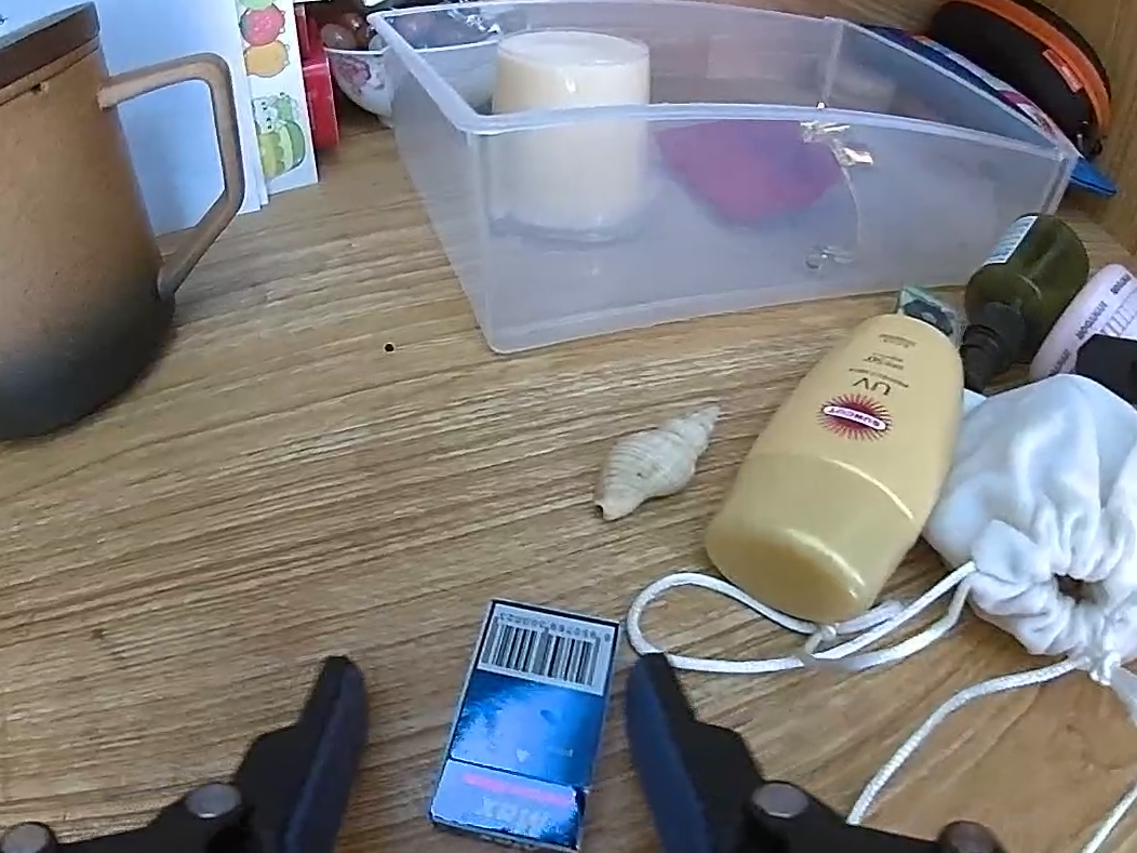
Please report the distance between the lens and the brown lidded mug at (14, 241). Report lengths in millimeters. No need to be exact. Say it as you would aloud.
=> One hundred twenty-four millimetres
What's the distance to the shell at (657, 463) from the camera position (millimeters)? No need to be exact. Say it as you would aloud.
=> One hundred forty-seven millimetres
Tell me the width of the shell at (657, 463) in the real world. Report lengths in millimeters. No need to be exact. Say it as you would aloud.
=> Sixteen millimetres
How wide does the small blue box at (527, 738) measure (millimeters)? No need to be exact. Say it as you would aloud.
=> Twenty-seven millimetres
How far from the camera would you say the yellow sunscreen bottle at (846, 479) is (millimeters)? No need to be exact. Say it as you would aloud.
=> One hundred twenty-five millimetres
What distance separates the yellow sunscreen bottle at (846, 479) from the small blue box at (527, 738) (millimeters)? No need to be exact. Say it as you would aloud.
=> Eighty-three millimetres
